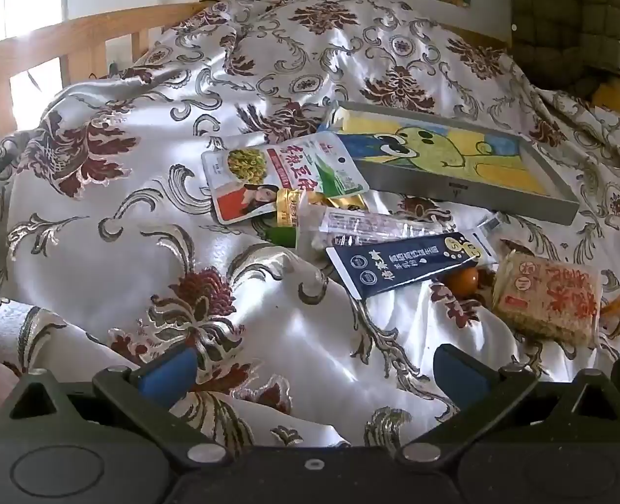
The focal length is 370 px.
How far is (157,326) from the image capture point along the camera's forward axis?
21.6 centimetres

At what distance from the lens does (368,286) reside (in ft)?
0.80

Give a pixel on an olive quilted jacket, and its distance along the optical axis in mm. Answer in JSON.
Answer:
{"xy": [581, 5], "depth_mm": 574}

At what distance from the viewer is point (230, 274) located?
226 millimetres

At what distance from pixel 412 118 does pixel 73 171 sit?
0.53 m

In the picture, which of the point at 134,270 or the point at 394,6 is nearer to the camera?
the point at 134,270

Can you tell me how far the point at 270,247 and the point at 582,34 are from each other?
0.96 metres

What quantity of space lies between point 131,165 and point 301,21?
0.64 metres

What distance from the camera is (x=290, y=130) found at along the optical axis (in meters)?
0.46

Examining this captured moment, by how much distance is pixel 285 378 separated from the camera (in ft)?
0.63

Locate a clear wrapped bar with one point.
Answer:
[370, 225]

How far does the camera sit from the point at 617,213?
1.420 ft

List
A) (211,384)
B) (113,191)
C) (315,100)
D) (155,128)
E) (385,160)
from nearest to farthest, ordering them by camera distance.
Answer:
1. (211,384)
2. (113,191)
3. (155,128)
4. (385,160)
5. (315,100)

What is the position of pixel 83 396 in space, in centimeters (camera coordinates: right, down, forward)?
(-5.7, 3.6, 7.4)

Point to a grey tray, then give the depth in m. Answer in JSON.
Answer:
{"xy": [473, 193], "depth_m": 0.391}

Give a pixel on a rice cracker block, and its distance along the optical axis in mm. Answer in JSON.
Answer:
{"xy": [549, 296], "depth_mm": 263}

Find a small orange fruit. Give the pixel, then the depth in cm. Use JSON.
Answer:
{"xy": [463, 282], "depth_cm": 29.9}

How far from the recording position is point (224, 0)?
37.34 inches

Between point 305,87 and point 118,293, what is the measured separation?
0.53 m

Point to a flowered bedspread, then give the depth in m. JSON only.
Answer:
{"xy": [115, 225], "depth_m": 0.213}

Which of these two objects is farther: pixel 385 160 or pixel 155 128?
pixel 385 160

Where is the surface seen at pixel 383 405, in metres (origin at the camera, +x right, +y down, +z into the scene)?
(0.038, 0.080, 0.176)

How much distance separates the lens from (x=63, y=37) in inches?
15.03
